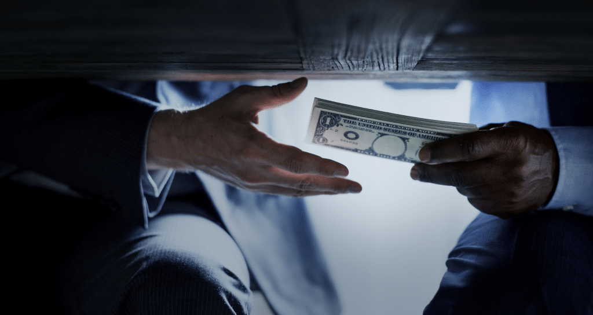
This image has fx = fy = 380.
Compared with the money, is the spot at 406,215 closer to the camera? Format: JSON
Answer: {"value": false}
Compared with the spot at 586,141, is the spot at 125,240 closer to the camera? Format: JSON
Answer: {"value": false}
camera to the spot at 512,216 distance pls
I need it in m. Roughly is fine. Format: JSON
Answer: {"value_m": 0.35}
